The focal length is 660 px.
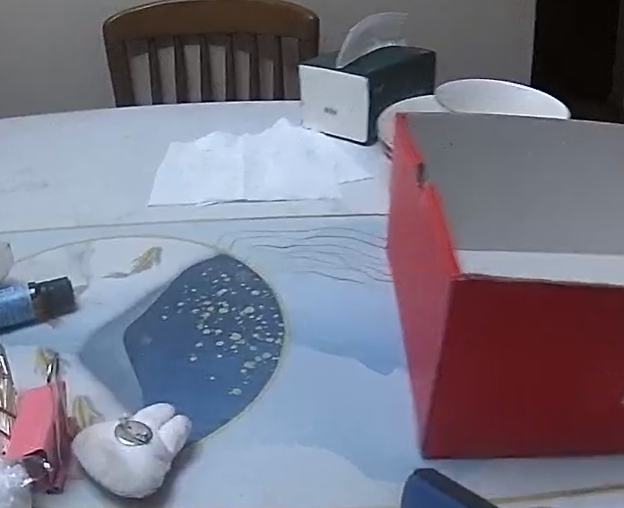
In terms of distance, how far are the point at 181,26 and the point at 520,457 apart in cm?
120.5

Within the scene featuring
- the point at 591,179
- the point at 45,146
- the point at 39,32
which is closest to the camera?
the point at 591,179

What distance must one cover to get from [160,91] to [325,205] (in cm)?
95.7

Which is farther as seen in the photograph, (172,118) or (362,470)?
(172,118)

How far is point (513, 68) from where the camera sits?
146.4 cm

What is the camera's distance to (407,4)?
4.515 feet

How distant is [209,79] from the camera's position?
140.9 centimetres

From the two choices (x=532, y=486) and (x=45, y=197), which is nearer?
(x=532, y=486)

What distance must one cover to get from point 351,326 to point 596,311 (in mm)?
184

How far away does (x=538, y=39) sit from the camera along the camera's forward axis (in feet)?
9.745

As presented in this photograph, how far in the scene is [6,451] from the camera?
0.291 metres

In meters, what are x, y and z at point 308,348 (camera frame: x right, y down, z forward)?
(-0.002, 0.058, 0.409)

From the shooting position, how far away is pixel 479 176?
1.554ft

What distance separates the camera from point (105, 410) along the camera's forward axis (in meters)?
0.357

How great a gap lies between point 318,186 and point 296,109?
20.8 centimetres

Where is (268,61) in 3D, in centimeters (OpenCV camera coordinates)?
(-8.2, -40.6, 137.1)

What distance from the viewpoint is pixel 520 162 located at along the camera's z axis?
1.540ft

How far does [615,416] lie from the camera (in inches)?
12.36

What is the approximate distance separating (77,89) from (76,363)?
1173 millimetres

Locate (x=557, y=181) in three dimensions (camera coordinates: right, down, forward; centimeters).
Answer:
(18.4, -5.6, 47.6)

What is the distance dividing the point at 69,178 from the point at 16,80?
3.031 feet

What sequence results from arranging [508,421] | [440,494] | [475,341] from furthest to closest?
[508,421] → [475,341] → [440,494]

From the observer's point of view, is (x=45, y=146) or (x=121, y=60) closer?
(x=45, y=146)
